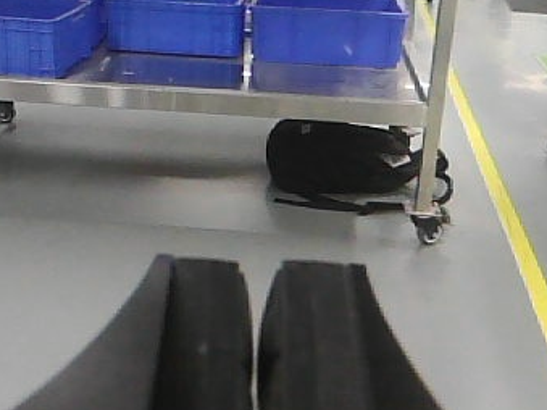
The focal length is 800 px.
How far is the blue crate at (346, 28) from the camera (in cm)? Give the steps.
True size ≈ 42.2 cm
Opposite edges: (254, 24), (403, 32)
Apparent size = √((403 − 254)² + (32 − 24)²) = 149 px
Distance = focal length × true size / apparent size = 800 × 42.2 / 149 = 226.6 cm
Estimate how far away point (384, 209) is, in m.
2.247
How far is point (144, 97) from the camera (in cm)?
200.3
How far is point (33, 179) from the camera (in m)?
2.367
